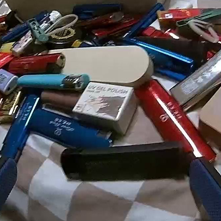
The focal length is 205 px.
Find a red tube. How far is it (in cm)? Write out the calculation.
Location: (175, 120)
Opposite edges: (160, 136), (186, 116)
Span in pixels = sqrt((186 - 160)^2 + (136 - 116)^2) = 33 px
Physical span: about 2.3 cm
Distance from the camera = focal length * physical span / span in pixels = 205 * 2.3 / 33 = 14.3 cm
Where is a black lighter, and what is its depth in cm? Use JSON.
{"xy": [122, 163], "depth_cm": 12.2}
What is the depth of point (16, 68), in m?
0.21
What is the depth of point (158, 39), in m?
0.17
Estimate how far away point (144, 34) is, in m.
0.20
